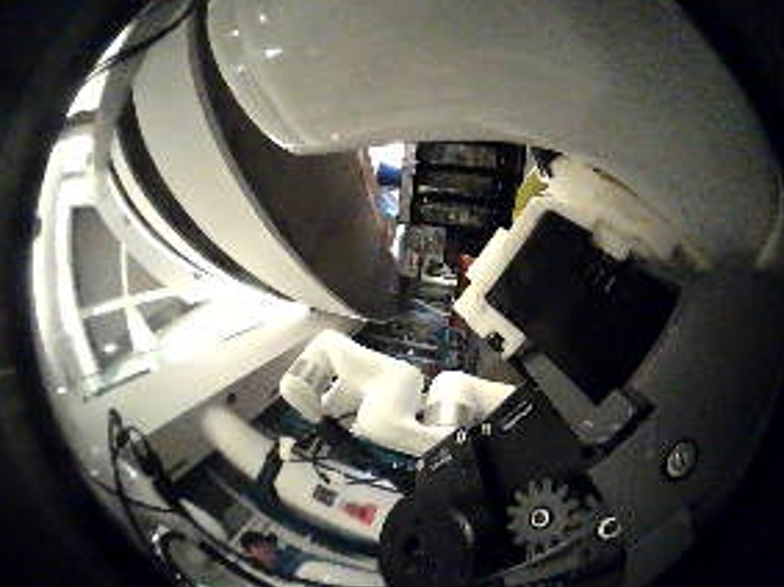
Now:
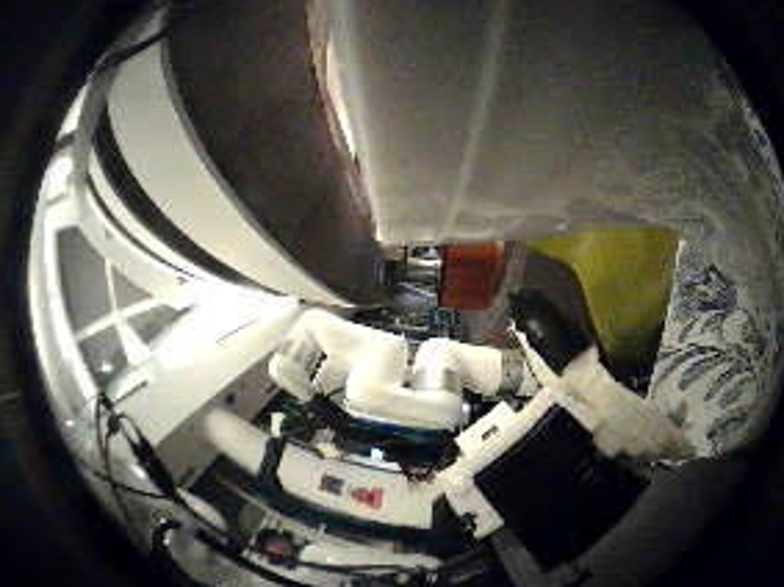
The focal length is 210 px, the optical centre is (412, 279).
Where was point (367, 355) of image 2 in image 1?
[381, 385]
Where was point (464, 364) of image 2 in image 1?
[478, 400]
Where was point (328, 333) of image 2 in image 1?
[343, 358]
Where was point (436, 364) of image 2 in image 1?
[451, 399]
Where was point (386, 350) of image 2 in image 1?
[401, 380]
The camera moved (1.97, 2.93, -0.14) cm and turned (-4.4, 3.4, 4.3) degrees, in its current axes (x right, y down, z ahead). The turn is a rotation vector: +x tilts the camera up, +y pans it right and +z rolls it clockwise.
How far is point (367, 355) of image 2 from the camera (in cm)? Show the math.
Same point in image 1: (381, 385)
Lens distortion: too large to triangulate
Depth by eye ≈ 34.3 cm
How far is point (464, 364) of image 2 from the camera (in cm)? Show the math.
Same point in image 1: (478, 400)
Lens distortion: too large to triangulate
Depth by eye ≈ 36.8 cm
